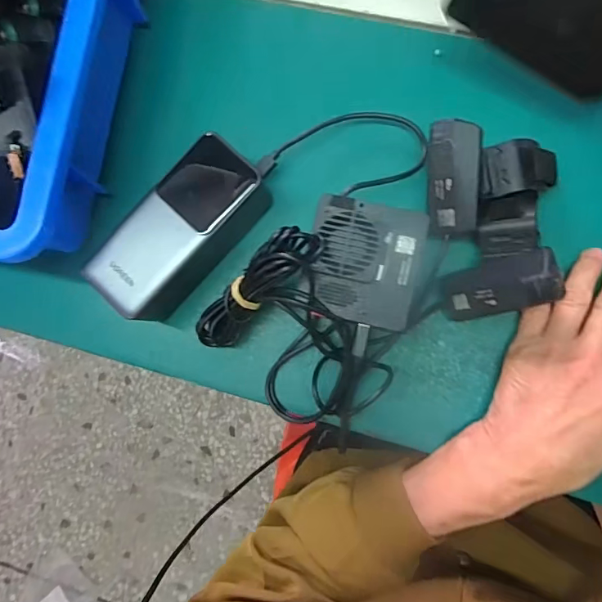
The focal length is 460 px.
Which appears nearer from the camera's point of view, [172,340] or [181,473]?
[172,340]

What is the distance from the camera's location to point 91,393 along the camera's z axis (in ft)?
3.760

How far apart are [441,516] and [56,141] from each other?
32.2cm

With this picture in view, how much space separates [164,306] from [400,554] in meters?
0.229

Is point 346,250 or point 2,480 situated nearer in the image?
point 346,250

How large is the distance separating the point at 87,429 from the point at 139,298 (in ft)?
3.304

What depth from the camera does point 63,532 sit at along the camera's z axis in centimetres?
111.4

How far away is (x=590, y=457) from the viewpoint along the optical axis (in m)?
0.259

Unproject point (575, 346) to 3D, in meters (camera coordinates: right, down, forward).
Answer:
(0.166, 0.027, 0.276)

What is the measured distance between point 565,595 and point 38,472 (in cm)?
119.6

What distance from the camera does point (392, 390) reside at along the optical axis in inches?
12.55

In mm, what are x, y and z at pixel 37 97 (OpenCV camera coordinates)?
(-153, -118, 265)

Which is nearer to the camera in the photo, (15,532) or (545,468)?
(545,468)

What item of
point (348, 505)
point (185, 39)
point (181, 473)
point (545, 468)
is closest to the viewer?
point (545, 468)

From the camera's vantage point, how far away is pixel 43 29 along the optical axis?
10.93 inches

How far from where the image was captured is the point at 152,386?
112.6cm

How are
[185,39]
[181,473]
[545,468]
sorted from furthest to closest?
[181,473]
[185,39]
[545,468]

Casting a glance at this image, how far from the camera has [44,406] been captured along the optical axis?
1.166 metres

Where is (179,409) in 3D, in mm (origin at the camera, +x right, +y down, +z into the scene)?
(-296, 265, 1113)

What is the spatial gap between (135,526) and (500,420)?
1083 millimetres

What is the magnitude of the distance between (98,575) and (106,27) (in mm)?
1218

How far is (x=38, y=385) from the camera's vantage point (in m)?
1.165

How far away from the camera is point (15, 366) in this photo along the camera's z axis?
1193 millimetres
